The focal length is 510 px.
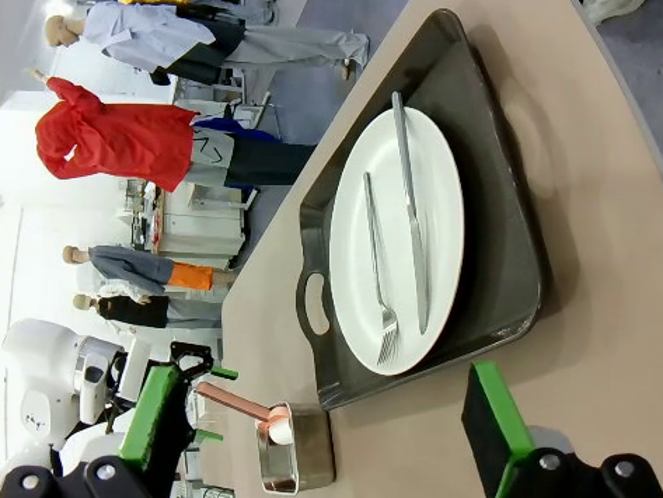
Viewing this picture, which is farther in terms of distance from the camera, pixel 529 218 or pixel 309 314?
pixel 309 314

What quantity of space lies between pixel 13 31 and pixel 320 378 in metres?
4.584

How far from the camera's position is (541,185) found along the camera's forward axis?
0.339 meters

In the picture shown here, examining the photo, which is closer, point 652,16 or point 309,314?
point 309,314

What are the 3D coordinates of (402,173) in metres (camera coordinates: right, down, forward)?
(0.065, -0.069, 0.458)

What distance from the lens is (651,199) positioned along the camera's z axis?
0.829 feet

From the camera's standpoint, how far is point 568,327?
1.008ft

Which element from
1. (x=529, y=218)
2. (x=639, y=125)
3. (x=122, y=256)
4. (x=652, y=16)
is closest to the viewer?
(x=639, y=125)

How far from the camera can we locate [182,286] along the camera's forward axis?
160.66 inches

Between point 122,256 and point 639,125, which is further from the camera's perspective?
point 122,256

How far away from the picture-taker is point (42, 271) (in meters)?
5.075

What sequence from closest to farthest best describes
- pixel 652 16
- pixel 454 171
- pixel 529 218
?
pixel 529 218, pixel 454 171, pixel 652 16

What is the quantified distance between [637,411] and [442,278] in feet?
0.649

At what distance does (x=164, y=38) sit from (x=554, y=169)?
2102 millimetres

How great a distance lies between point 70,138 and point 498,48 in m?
2.557

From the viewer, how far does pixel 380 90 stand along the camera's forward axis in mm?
507

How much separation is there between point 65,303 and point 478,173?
222.92 inches

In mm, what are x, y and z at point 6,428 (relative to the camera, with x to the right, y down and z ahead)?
(-3348, 1854, 4254)

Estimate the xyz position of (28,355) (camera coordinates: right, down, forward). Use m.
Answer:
(-0.419, 0.148, 0.607)

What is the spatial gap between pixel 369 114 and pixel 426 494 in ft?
1.304

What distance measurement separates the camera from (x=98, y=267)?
380.5 cm

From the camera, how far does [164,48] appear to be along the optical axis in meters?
2.039

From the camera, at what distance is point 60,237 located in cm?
532.3
